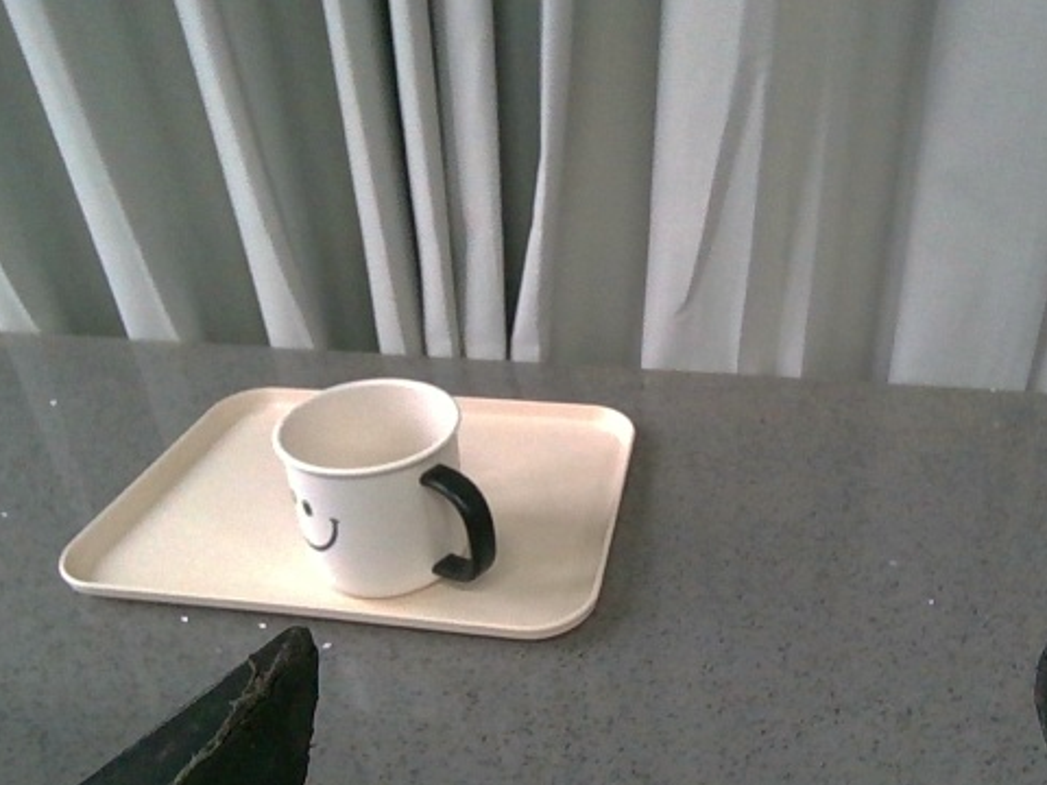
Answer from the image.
Whats the length of the mug
Answer in millimeters. Just the number. Answer: 121
Before I do anything, I need to know how wide the mug is. Answer in millimeters. Just the number. Answer: 80
Along the viewing direction, how far away is the mug? Answer in millimeters. Just the number. Answer: 420
